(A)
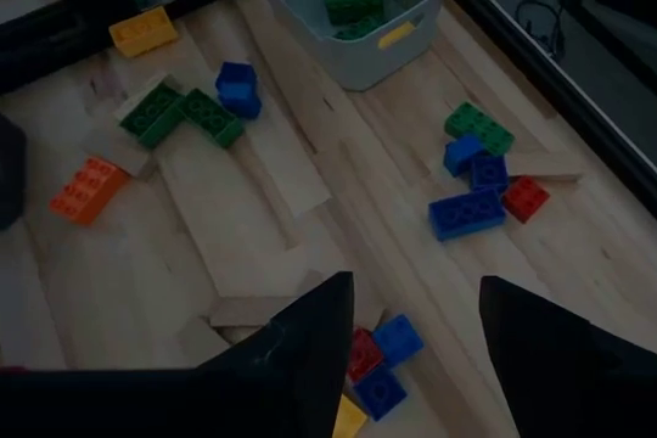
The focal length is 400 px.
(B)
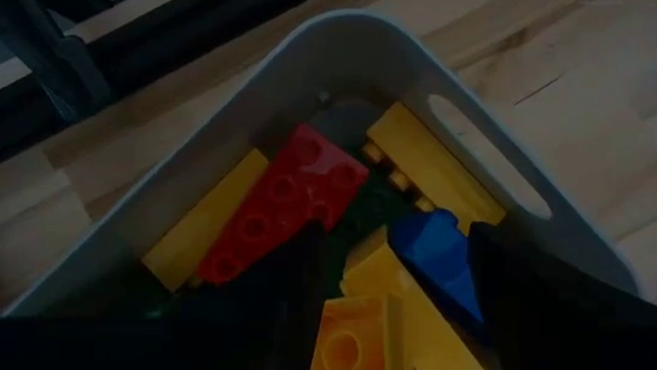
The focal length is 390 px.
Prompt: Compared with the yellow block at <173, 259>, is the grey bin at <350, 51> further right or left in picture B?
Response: Right

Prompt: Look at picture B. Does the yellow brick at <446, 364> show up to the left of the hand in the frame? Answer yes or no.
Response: No

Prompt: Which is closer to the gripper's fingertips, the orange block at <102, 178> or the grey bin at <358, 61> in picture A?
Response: The grey bin

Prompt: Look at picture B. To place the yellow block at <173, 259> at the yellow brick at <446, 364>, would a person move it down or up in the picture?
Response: Down

